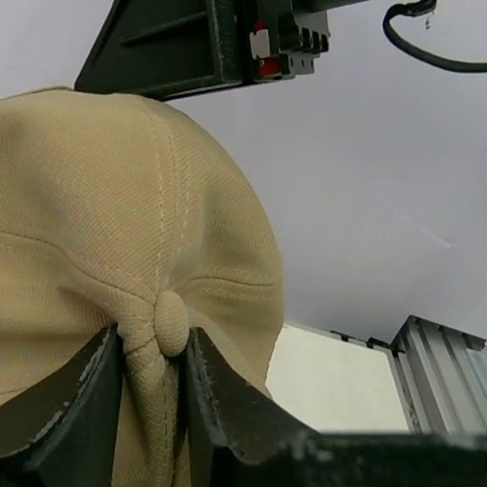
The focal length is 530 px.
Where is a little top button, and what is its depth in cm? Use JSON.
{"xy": [171, 326], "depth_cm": 15.4}
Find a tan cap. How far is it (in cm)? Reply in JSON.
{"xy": [47, 216], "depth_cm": 16.1}
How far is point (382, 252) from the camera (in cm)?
54.7
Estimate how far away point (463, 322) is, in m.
0.587
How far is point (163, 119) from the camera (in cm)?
18.3
